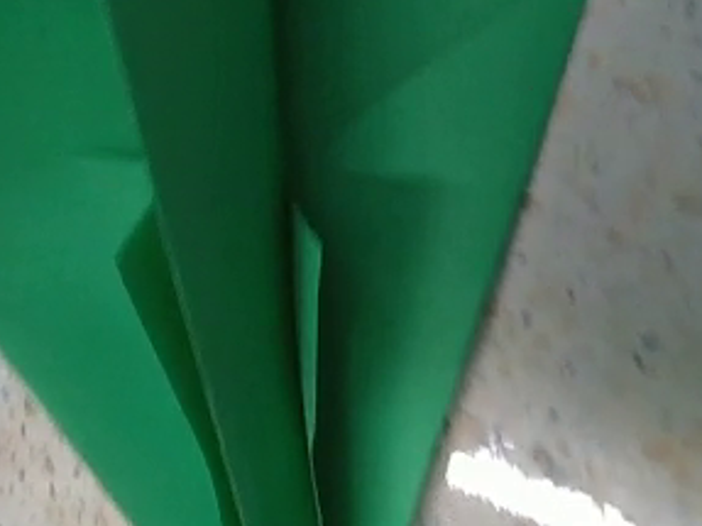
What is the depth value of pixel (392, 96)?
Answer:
The estimated depth of pixel (392, 96) from the camera is 13.4 centimeters.
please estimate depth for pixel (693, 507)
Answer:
The estimated depth of pixel (693, 507) from the camera is 11.8 centimeters.
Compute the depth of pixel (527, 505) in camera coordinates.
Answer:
Relative to the camera, pixel (527, 505) sits at a depth of 13.1 centimeters.
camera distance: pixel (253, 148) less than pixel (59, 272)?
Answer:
Yes
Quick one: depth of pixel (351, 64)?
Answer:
The range from the camera to pixel (351, 64) is 13.6 centimeters.
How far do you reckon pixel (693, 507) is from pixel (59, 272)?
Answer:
The distance separating pixel (693, 507) and pixel (59, 272) is roughly 10.0 centimeters.
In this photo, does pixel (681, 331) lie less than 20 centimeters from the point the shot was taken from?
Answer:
Yes
